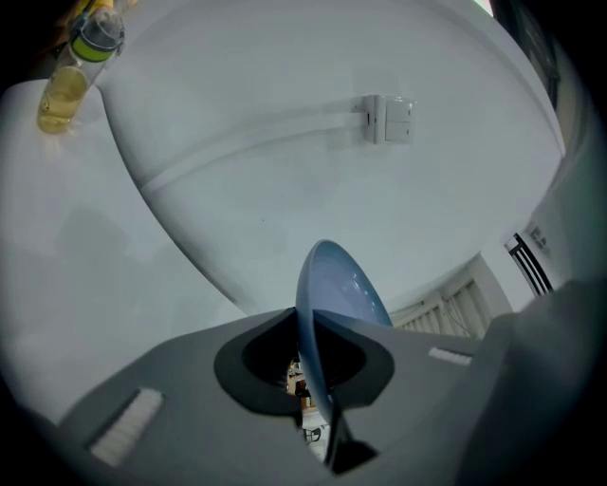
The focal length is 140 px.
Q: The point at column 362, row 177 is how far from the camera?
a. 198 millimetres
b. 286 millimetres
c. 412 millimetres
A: b
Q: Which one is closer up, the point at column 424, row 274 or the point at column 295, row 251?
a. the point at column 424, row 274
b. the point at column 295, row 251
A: b
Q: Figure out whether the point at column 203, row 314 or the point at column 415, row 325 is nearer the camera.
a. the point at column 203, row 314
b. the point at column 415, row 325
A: a
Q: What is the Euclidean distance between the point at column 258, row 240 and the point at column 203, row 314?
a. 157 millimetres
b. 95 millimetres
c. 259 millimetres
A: c
